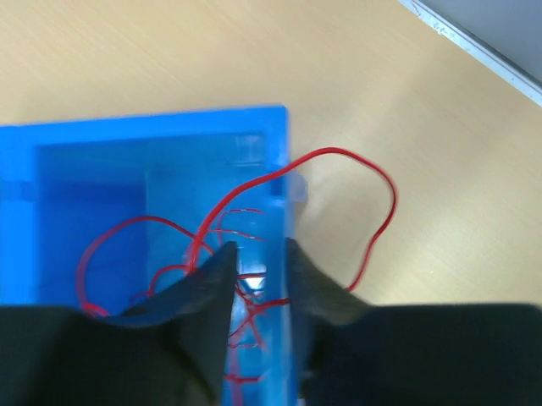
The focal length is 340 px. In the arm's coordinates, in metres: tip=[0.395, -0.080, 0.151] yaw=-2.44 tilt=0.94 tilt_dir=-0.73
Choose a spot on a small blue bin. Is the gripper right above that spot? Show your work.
Small blue bin: pixel (76, 178)
Going straight down, the gripper lands at: (264, 247)
Offset right in the picture ≈ -0.125 m
Offset up in the picture ≈ 0.041 m
Picture right, in the arm's axes = (cos(yaw), sin(yaw)) = (cos(-2.44), sin(-2.44)) = (-0.764, -0.645)
Picture up, in the arm's axes = (-sin(yaw), cos(yaw)) = (0.645, -0.764)
Move = offset right × picture right + offset up × picture up = -0.125 × (-0.764, -0.645) + 0.041 × (0.645, -0.764) = (0.122, 0.049) m
New position = tip + move = (0.395, -0.080) + (0.122, 0.049) = (0.517, -0.031) m
Distance to move = √(0.122² + 0.049²) = 0.131 m
Lined up (within 0.02 m)? 0.131 ≥ 0.02, so no
